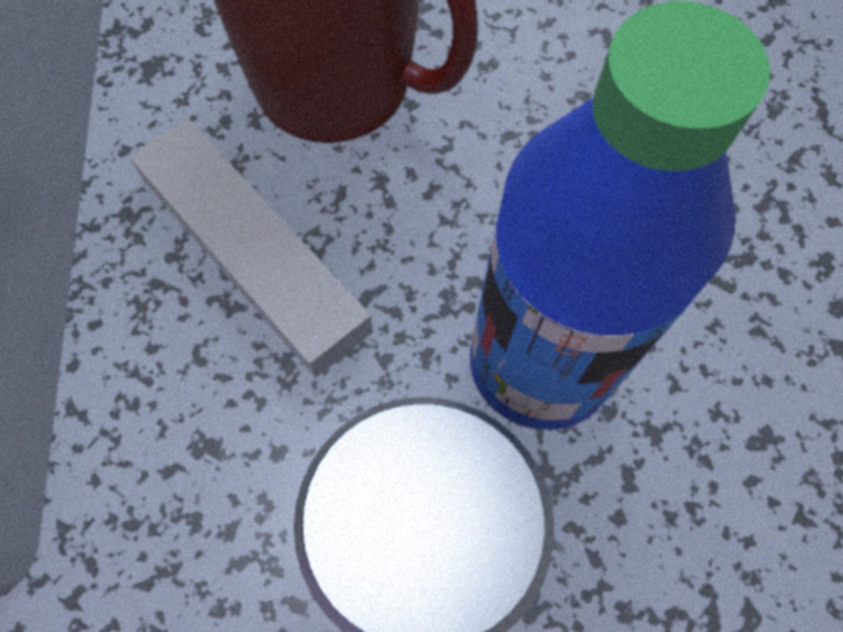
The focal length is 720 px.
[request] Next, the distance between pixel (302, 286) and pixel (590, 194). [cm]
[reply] 14.6
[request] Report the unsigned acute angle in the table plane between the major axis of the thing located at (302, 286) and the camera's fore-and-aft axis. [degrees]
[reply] 43
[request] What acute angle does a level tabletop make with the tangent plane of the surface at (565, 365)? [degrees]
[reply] 90
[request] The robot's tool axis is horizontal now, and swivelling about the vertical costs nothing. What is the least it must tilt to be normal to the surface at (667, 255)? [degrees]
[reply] 27
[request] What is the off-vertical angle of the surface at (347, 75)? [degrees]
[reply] 4
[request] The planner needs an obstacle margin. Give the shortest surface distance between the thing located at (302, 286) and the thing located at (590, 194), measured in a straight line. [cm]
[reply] 3.9
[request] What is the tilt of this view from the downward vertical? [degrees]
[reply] 24
